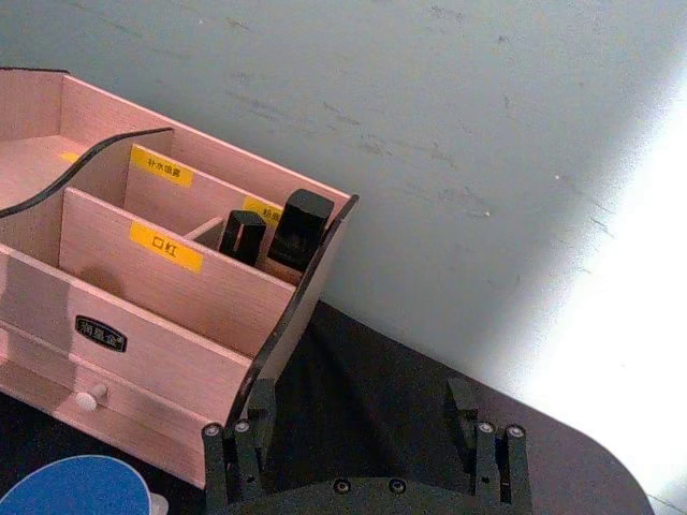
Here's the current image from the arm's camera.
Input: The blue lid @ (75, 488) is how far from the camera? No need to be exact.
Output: 17 cm, roughly.
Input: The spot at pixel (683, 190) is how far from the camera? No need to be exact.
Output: 34 cm, roughly.
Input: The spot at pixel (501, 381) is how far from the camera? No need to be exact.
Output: 44 cm, roughly.
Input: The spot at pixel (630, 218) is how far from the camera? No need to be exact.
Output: 36 cm, roughly.
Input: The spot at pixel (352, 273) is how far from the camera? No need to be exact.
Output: 44 cm, roughly.
